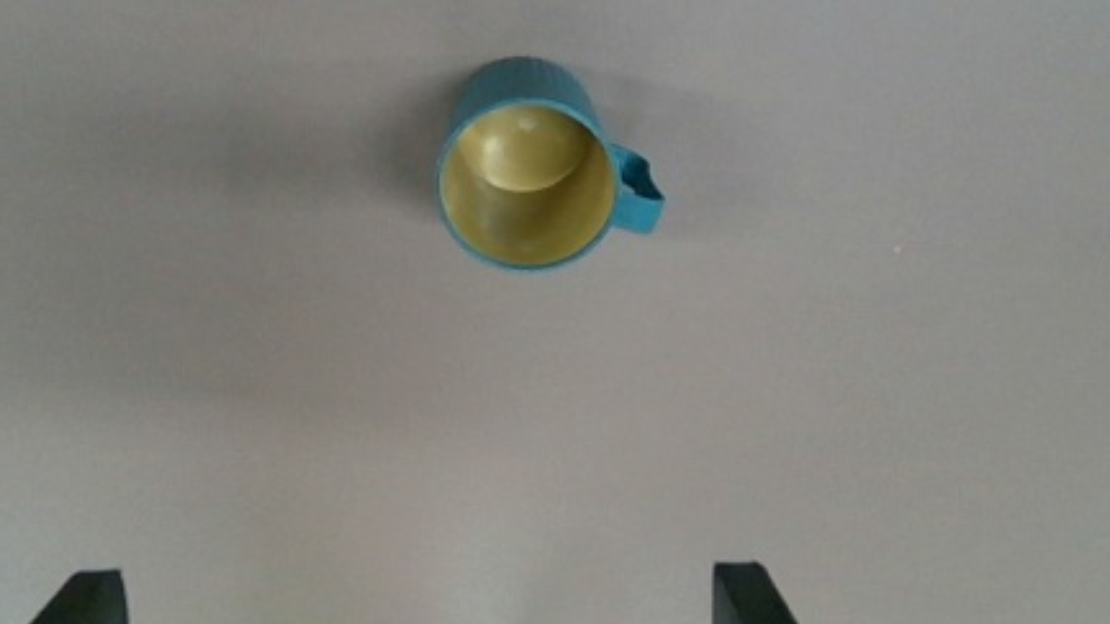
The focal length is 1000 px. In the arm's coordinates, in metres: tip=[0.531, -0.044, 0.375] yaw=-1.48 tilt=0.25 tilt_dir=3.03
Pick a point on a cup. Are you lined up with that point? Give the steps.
Cup: pixel (535, 181)
Where the gripper would land: (488, 122)
Gap right in the picture ~ 0.021 m
Gap up in the picture ~ -0.055 m
Picture right, in the arm's axes = (cos(yaw), sin(yaw)) = (cos(-1.48), sin(-1.48)) = (0.091, -0.996)
Picture up, in the arm's axes = (-sin(yaw), cos(yaw)) = (0.996, 0.091)
Move = gap right * picture right + gap up * picture up = 0.021 * (0.091, -0.996) + (-0.055) * (0.996, 0.091) = (-0.053, -0.026) m
Target = tip + move = (0.531, -0.044) + (-0.053, -0.026) = (0.478, -0.070) m
Length of the move = sqrt((-0.053)**2 + (-0.026)**2) = 0.059 m
Lined up (within 0.02 m)? 0.059 >= 0.02, so no
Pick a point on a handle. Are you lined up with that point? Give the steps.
Handle: pixel (638, 211)
Where the gripper would land: (488, 122)
Gap right in the picture ~ 0.068 m
Gap up in the picture ~ -0.044 m
Picture right, in the arm's axes = (cos(yaw), sin(yaw)) = (cos(-1.48), sin(-1.48)) = (0.091, -0.996)
Picture up, in the arm's axes = (-sin(yaw), cos(yaw)) = (0.996, 0.091)
Move = gap right * picture right + gap up * picture up = 0.068 * (0.091, -0.996) + (-0.044) * (0.996, 0.091) = (-0.038, -0.072) m
Target = tip + move = (0.531, -0.044) + (-0.038, -0.072) = (0.493, -0.116) m
Length of the move = sqrt((-0.038)**2 + (-0.072)**2) = 0.081 m
Lined up (within 0.02 m)? 0.081 >= 0.02, so no
